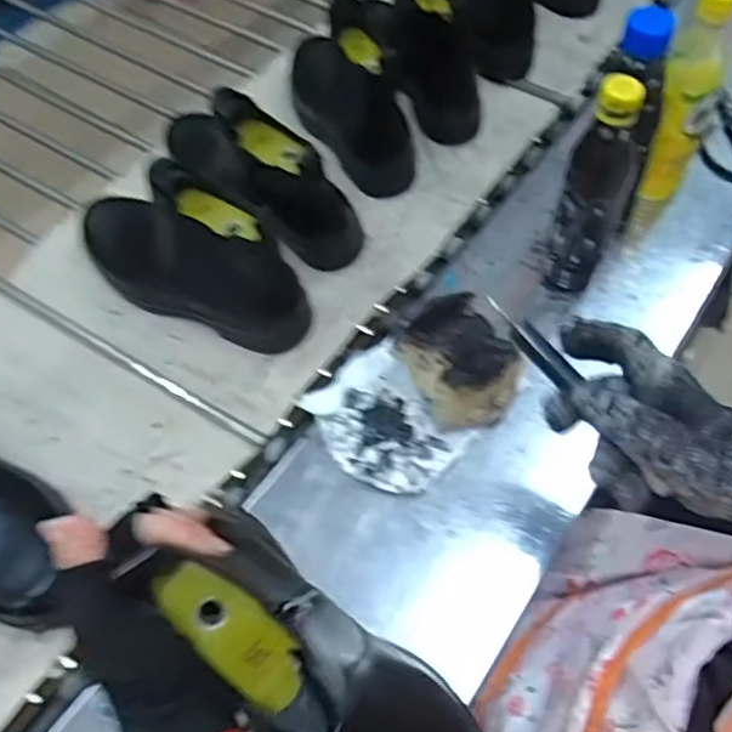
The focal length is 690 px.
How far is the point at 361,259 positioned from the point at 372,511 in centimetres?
29.2

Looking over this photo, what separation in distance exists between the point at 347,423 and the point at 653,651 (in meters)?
0.309

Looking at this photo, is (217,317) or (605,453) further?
(217,317)

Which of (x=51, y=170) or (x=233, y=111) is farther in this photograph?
(x=51, y=170)

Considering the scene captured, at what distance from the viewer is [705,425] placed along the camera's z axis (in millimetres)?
390

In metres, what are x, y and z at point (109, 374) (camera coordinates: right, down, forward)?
(-0.240, 0.009, 0.697)

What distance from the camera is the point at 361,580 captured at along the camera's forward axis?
534mm

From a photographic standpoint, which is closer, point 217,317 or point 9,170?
point 217,317

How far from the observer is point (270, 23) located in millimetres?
966

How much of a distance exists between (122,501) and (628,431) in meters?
0.429

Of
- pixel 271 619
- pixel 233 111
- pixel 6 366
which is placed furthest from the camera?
pixel 6 366

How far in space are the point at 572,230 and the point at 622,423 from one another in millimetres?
250

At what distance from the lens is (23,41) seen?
97.2cm

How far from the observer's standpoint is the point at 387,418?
0.601m

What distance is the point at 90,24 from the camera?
98.6cm

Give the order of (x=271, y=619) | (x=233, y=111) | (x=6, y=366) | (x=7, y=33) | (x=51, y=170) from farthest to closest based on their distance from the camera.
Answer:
(x=7, y=33)
(x=51, y=170)
(x=6, y=366)
(x=233, y=111)
(x=271, y=619)

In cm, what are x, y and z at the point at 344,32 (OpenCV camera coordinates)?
(-2.0, -33.4, 70.8)

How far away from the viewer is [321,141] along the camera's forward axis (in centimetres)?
84.3

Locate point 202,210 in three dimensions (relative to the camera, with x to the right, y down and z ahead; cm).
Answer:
(-13.3, -12.8, 59.9)

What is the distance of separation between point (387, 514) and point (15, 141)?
25.78 inches

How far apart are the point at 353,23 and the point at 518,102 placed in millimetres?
257

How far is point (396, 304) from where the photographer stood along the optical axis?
70.8cm

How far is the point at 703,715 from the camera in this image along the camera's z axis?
0.311 m
